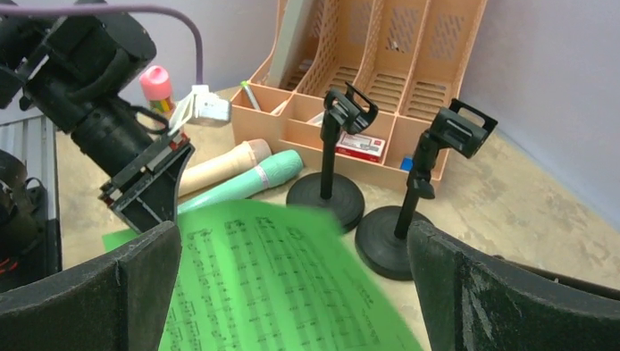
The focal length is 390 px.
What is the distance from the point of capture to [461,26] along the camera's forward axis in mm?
695

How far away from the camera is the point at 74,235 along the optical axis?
0.517 m

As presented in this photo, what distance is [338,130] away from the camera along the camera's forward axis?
17.77 inches

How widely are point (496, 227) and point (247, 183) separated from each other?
353mm

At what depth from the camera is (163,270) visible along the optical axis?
0.423 feet

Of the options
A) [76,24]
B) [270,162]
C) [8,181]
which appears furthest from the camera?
[270,162]

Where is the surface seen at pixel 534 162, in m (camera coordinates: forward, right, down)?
(0.639, 0.365, -0.021)

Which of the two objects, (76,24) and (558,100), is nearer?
(76,24)

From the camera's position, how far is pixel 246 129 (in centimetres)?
59.8

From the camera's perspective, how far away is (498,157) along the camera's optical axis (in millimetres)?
645

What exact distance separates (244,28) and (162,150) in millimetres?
454

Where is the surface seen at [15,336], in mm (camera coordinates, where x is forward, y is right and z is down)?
(60, -48, 26)

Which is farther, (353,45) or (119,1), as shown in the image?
(353,45)

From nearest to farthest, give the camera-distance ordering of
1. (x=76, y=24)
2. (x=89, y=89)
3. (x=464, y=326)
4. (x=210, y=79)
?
(x=464, y=326)
(x=76, y=24)
(x=89, y=89)
(x=210, y=79)

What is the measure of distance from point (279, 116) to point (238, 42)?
0.898 ft

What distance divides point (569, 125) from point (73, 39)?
2.150ft

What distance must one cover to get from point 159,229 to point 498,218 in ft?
1.749

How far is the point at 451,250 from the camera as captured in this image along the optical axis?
0.366ft

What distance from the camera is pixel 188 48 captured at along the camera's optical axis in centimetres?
72.2

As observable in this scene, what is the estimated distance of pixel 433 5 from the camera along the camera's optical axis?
0.685 metres

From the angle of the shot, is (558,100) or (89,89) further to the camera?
(558,100)

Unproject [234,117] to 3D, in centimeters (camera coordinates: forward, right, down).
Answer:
(59.4, -11.6, -8.8)

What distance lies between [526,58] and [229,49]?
52.4 cm
